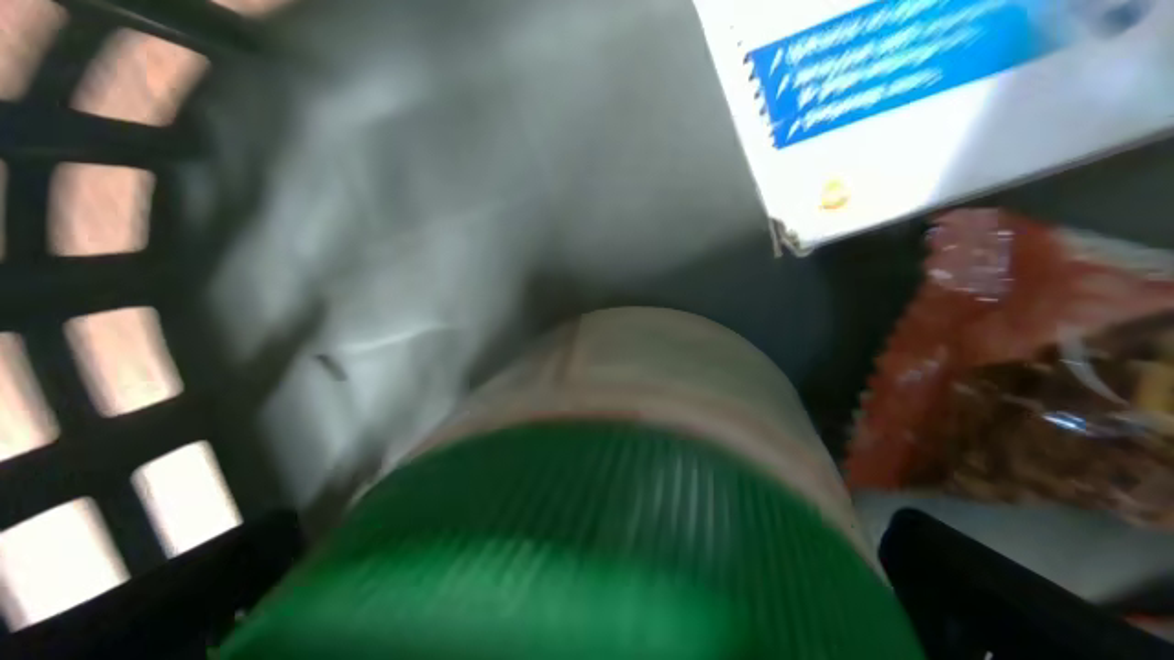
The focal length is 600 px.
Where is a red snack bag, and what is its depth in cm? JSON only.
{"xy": [1020, 396], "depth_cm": 9.5}
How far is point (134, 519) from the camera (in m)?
0.109
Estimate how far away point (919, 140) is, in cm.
8.6
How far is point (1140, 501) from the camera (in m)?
0.095
